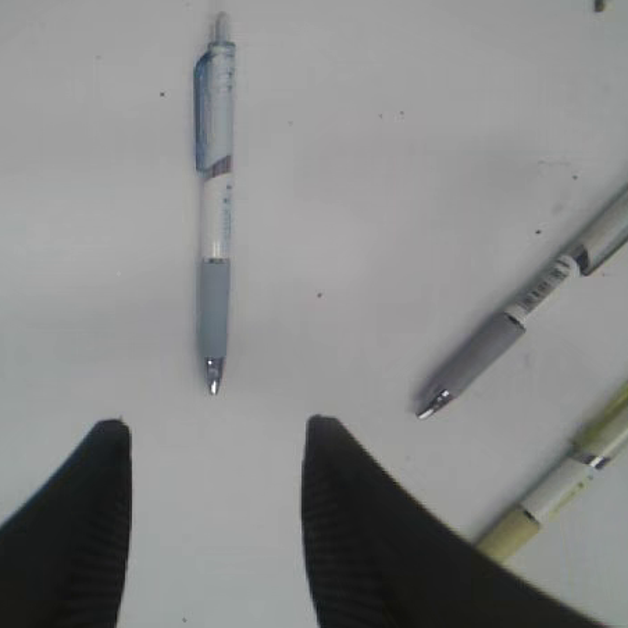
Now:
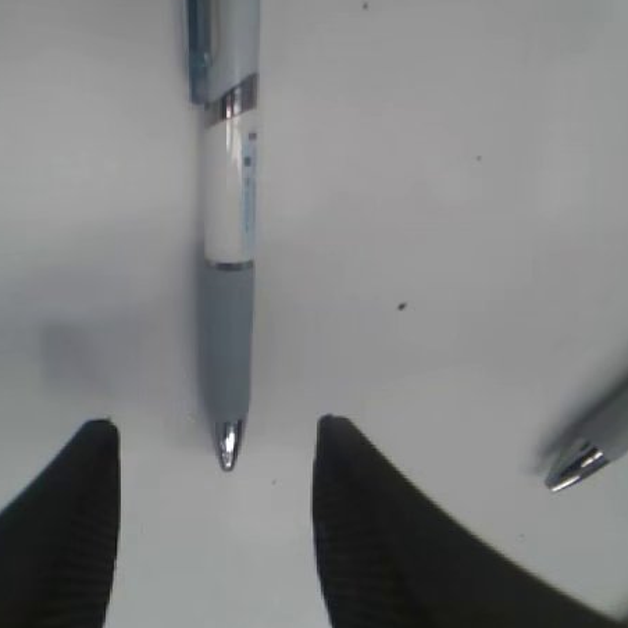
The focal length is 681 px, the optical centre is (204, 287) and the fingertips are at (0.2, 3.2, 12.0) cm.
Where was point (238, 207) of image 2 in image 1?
[221, 226]
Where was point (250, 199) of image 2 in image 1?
[227, 222]
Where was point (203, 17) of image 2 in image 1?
[203, 123]
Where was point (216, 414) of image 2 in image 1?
[205, 353]
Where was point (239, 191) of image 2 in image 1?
[221, 216]
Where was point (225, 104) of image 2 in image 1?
[215, 170]
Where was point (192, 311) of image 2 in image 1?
[193, 293]
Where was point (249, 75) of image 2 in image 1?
[227, 155]
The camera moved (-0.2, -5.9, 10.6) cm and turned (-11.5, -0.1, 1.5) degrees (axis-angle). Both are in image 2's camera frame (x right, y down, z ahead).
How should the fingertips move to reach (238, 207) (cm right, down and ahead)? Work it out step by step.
In image 1: (221, 226)
Lens distortion: small
Corrected for the turn = (221, 226) rotated by (11.5, 0.1, -1.5) degrees = (219, 83)
Shift in y = 83 - 207 = -124 px
Pixels from centre = 83 - 287 = -204 px
Depth = (focal length * move down - pixels from centre * move ahead) / shift = (681 * (-5.9) - (-204) * 10.6) / (-124) = (-4017.9 - (-2162.4)) / (-124) = -1855.5 / (-124) = 15.0 cm
Right of the camera = (x - centre x) * depth / focal length = (238 - 204) * 15.0 / 681 = 0.7 cm
Down from the camera = (y - centre y) * depth / focal length = (207 - 287) * 15.0 / 681 = -1.8 cm
From the fingertips = (right, down, depth) - fingertips = (0.7, -1.8, 15.0) - (0.2, 3.2, 12.0) = (0.5, -5.0, 3.0) cm
Between the fingers? no
